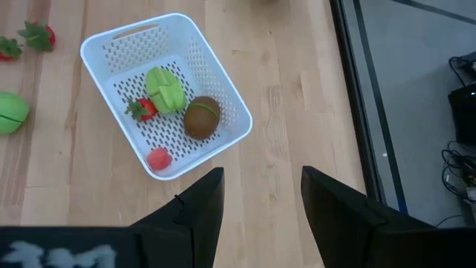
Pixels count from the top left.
(1) If the red ball at (159, 159) were shoved sideways into the red strawberry at (10, 50), which side of the red ball at (159, 159) would take the hit, right or left, as the camera sees it?
Solution: Left.
(2) Taking x as the pixel column, increasing rightward, which object would argmax over x return: the red ball at (159, 159) or the red strawberry at (10, 50)?
Solution: The red ball.
